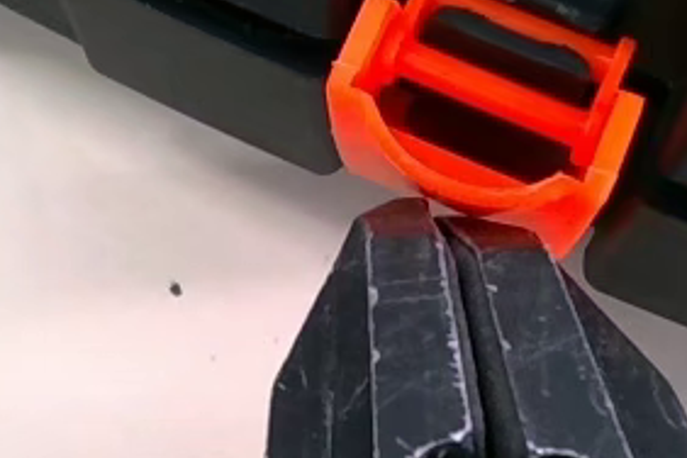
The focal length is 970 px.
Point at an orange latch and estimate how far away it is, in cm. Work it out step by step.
Position in the image: (468, 103)
Opposite edges: (344, 45), (622, 158)
Apparent span = sqrt((622 - 344)^2 + (158 - 45)^2) = 300 px
Real span ≈ 2.8 cm
Depth = focal length * real span / apparent span = 970 * 2.8 / 300 = 9.1 cm
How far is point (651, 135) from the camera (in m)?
0.099
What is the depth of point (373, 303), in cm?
7.8
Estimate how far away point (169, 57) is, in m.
0.123
